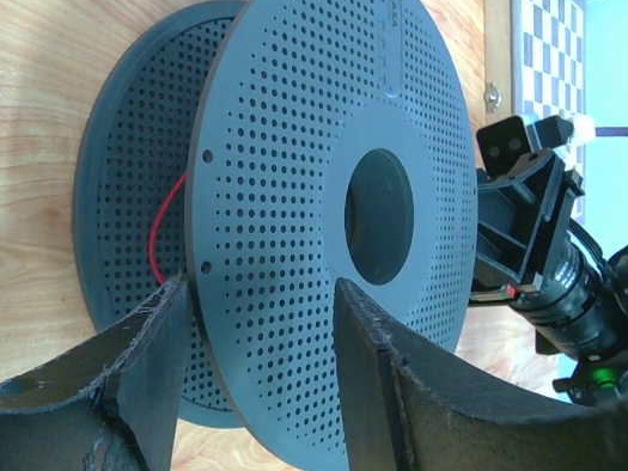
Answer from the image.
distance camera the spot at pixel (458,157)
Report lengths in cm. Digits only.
25
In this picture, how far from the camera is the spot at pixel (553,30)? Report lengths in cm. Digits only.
55
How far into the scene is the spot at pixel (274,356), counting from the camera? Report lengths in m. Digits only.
0.16
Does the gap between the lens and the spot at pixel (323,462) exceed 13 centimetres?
yep
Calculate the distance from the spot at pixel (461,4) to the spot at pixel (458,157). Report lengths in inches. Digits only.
9
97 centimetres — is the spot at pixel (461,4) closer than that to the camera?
yep
